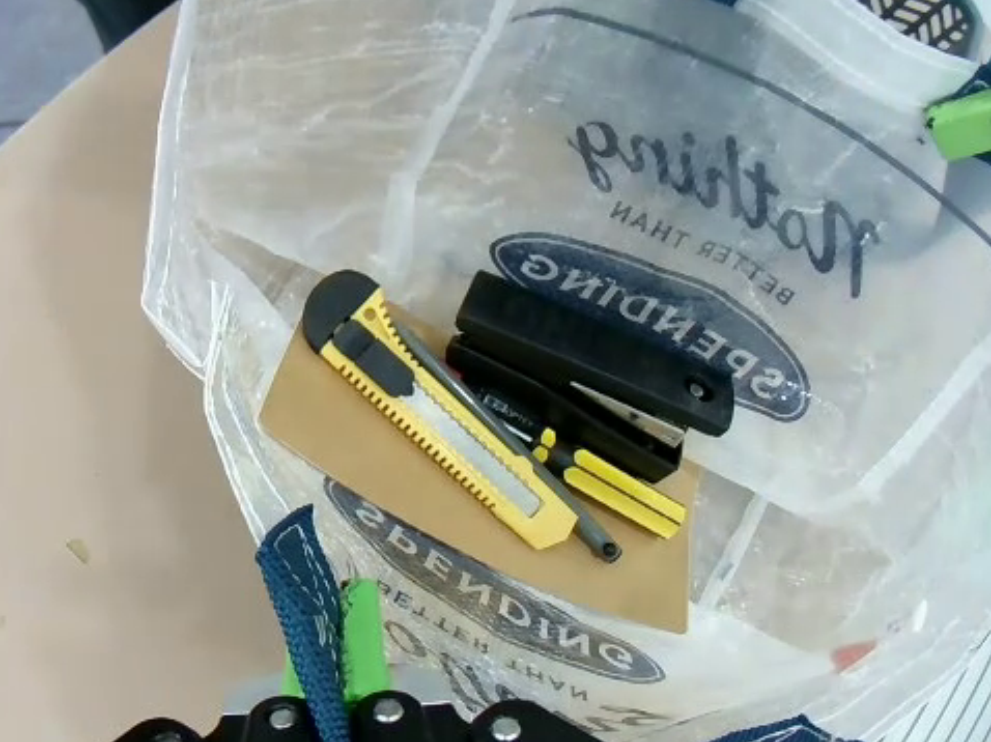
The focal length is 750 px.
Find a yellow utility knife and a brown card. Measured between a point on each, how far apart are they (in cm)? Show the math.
Yellow utility knife: at (353, 332), depth ≈ 21.3 cm
Brown card: at (316, 411), depth ≈ 20.4 cm
Offset in the image plane ≈ 2.5 cm
Depth offset = 21.3 − 20.4 = 0.9 cm
Straight-line distance = √(offset in the image plane² + depth offset²) = √(2.5² + 0.9²) = 2.7 cm
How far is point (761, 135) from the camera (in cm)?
15.8
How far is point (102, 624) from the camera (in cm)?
33.2
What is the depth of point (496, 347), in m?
0.220
